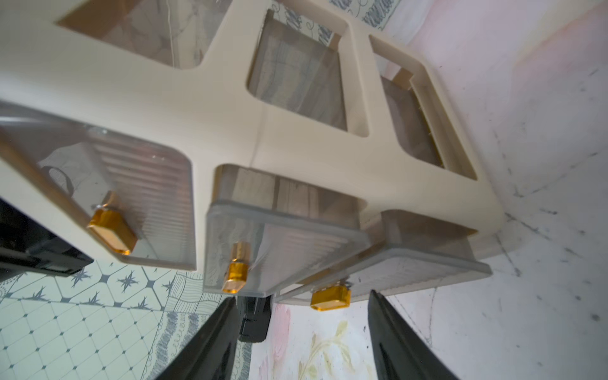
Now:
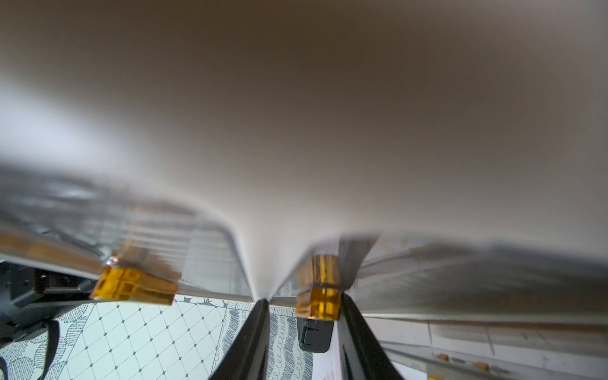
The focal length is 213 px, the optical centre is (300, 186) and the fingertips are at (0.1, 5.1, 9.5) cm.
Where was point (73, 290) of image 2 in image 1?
[19, 254]
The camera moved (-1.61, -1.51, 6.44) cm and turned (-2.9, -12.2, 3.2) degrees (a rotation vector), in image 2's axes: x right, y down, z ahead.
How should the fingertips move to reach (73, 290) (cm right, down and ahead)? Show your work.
Match in image 1: (19, 254)
Lens distortion: small
Without the rotation = (19, 254) rotated by (2.9, 12.2, -3.2) degrees = (123, 241)
Shift in x = 123 - 73 = 50 px
Pixels from centre = 123 - 300 = -177 px
Depth = (focal length * move right - pixels from centre * move ahead) / shift = (213 * (-1.61) - (-177) * 6.44) / 50 = (-342.93 - (-1139.88)) / 50 = 796.95 / 50 = 15.9 cm
Right of the camera ~ -17.0 cm
Down from the camera ~ 7.3 cm
Offset = (right, down, depth) - fingertips = (-17.0, 7.3, 15.9) - (0.1, 5.1, 9.5) = (-17.1, 2.2, 6.4) cm
Would the fingertips close on that exact spot? no
